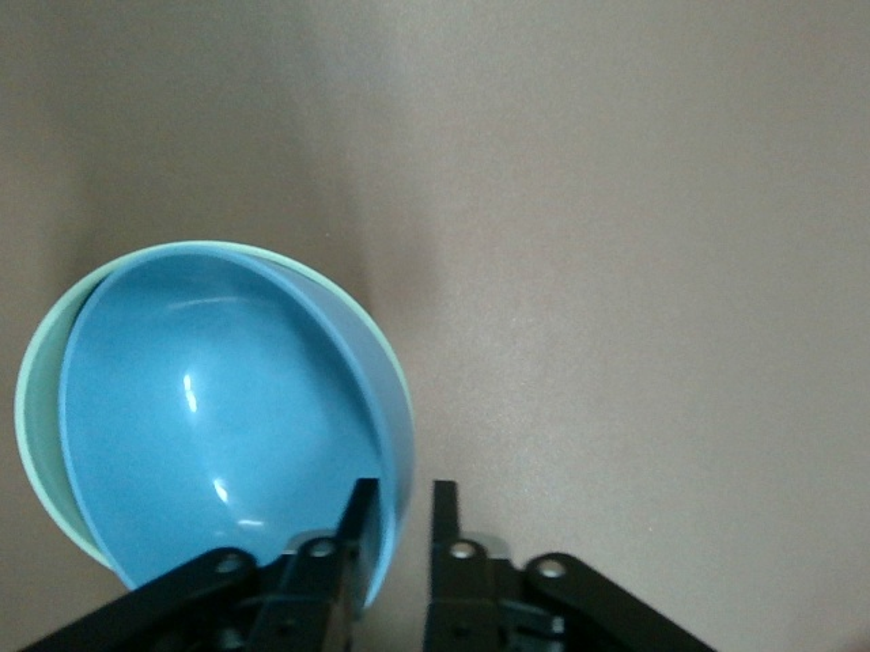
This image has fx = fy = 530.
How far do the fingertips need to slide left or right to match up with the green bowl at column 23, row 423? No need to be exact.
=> Close to 0.13m left.
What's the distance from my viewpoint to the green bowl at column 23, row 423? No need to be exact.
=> Close to 0.17m.
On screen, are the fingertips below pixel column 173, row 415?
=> Yes.
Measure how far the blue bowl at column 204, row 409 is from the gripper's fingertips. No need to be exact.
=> approx 0.10m
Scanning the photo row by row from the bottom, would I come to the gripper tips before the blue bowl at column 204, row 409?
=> Yes.
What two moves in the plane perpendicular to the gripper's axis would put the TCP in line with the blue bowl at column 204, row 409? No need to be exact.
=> It's 0.08m left and 0.03m up.
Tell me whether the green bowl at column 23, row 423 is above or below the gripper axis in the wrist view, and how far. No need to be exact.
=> Approximately 0.03m up.
